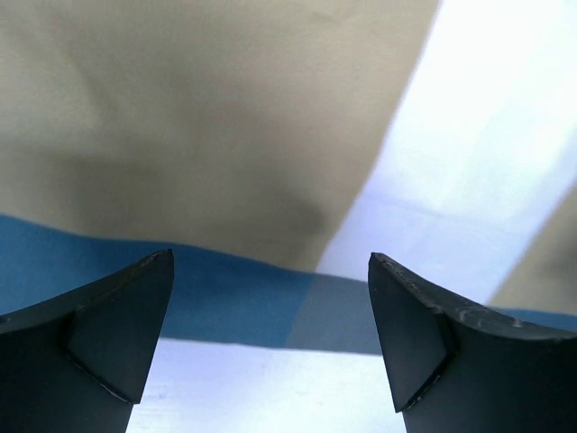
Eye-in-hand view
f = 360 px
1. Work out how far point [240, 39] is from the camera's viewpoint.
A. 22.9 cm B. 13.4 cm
B
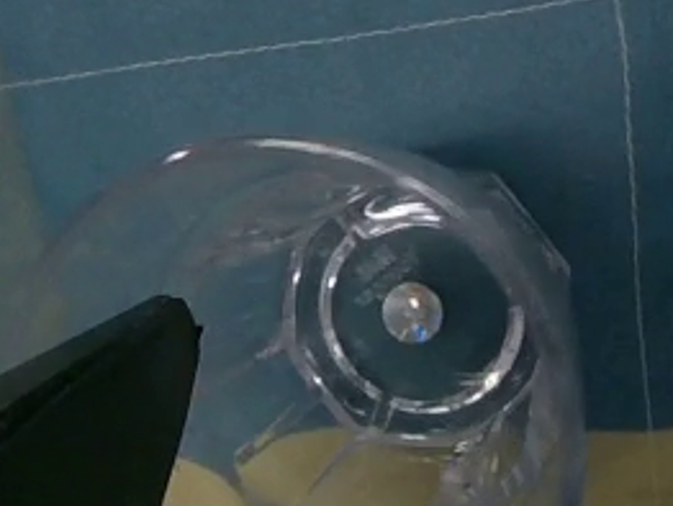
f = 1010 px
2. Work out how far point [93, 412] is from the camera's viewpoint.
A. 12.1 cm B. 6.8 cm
A
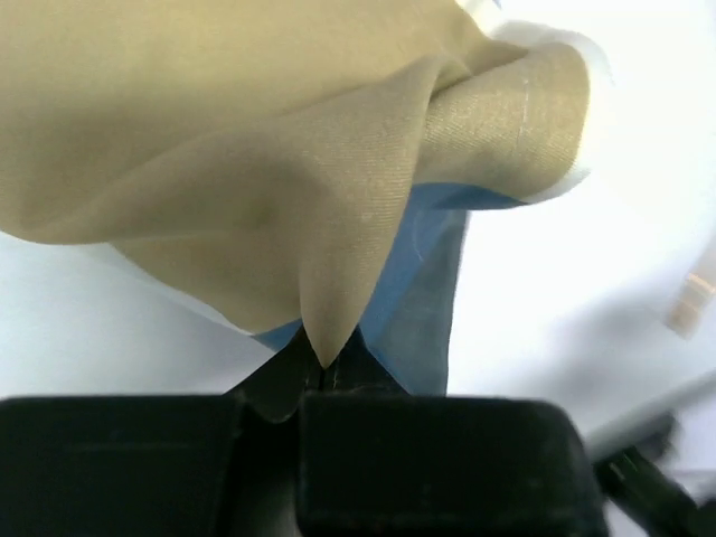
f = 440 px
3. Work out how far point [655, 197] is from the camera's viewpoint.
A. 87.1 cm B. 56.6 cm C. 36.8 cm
C
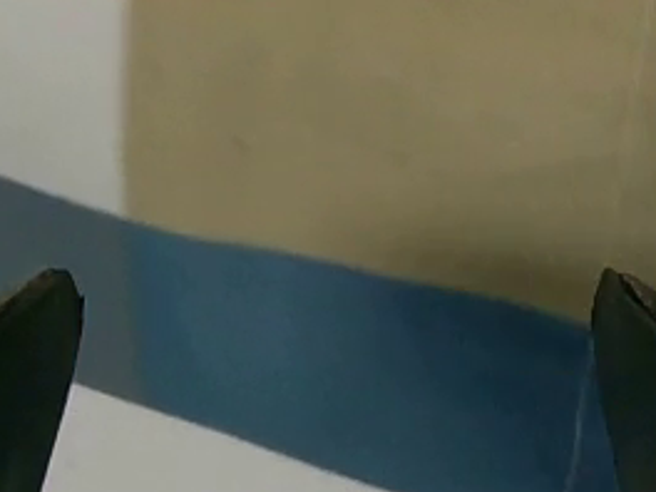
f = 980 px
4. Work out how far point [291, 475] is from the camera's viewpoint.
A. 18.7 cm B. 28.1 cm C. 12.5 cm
B
